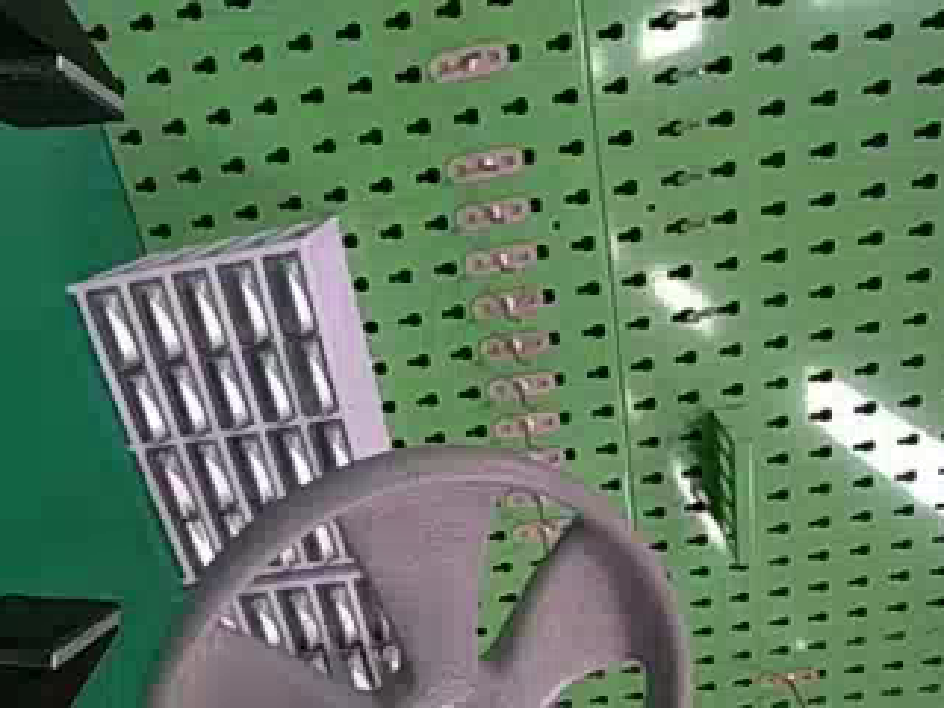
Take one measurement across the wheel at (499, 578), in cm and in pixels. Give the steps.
Real span ≈ 23.5 cm
Opposite edges: (202, 578), (665, 578)
Span in the image = 665 - 202 = 463 px
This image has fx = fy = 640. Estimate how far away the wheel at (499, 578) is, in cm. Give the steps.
Distance = focal length · real span / span in the image = 640 · 23.5 / 463 = 32.5 cm
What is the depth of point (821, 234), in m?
0.659
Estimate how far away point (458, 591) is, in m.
0.314
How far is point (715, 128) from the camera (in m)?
0.628
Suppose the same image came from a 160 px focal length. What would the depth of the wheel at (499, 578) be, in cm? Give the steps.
Distance = focal length · real span / span in the image = 160 · 23.5 / 463 = 8.1 cm
